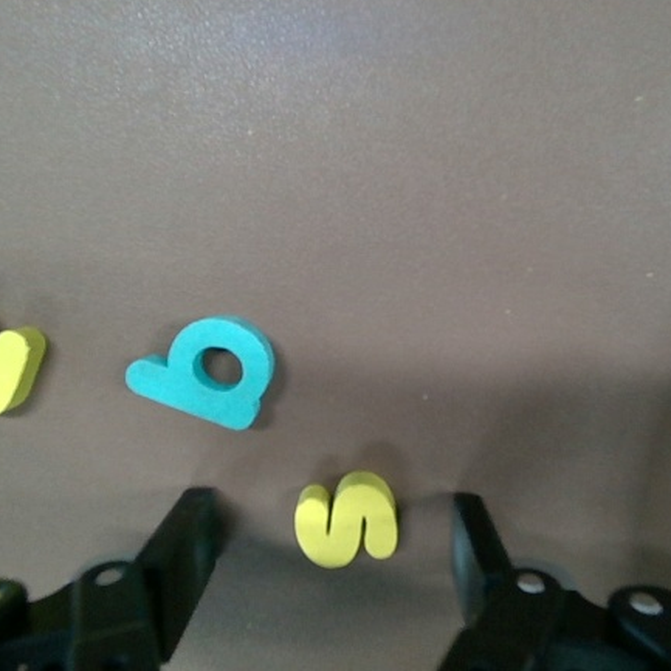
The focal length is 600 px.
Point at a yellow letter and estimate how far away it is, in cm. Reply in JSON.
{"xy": [329, 538], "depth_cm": 14.5}
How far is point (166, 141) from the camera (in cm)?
14.3
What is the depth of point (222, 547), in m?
0.154
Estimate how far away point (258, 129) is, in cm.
14.2
